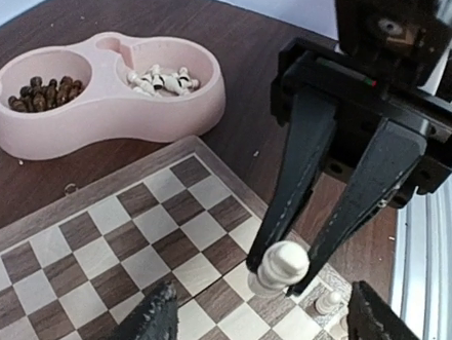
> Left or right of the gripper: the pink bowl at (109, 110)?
Left
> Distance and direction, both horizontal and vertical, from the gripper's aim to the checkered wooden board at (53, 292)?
Left by 16.4cm / down by 12.4cm
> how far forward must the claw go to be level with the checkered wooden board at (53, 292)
7.5cm
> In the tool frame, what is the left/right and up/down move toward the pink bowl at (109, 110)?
Left by 16.9cm / down by 4.8cm
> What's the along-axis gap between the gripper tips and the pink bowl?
26.1cm
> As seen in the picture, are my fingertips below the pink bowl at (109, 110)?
Yes
